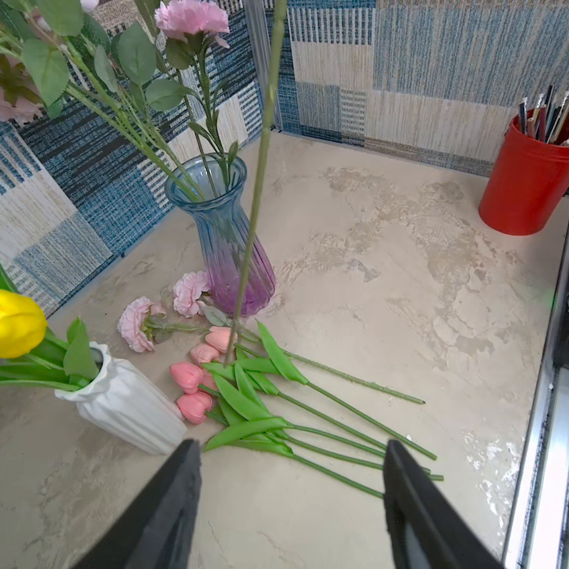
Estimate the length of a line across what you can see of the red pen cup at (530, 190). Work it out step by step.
Physical size ≈ 14.6 cm
Edge pixels: (515, 234), (548, 144)
Size in the image = √((548 − 515)² + (234 − 144)²) = 96 px
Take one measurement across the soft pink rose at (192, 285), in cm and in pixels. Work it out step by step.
Physical size ≈ 7.1 cm
Edge pixels: (180, 313), (199, 271)
Size in the image = √((199 − 180)² + (313 − 271)²) = 46 px
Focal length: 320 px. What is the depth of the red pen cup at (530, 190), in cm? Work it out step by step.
Distance = focal length × physical size ÷ size in the image = 320 × 14.6 ÷ 96 = 48.7 cm
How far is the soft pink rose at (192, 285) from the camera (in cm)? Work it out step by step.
Distance = focal length × physical size ÷ size in the image = 320 × 7.1 ÷ 46 = 49.4 cm
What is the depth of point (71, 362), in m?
0.237
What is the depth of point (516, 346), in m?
0.432
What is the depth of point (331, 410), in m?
0.413
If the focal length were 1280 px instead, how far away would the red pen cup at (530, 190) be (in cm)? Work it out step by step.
Distance = focal length × physical size ÷ size in the image = 1280 × 14.6 ÷ 96 = 194.7 cm
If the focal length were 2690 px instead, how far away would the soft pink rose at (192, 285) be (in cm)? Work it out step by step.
Distance = focal length × physical size ÷ size in the image = 2690 × 7.1 ÷ 46 = 415.2 cm
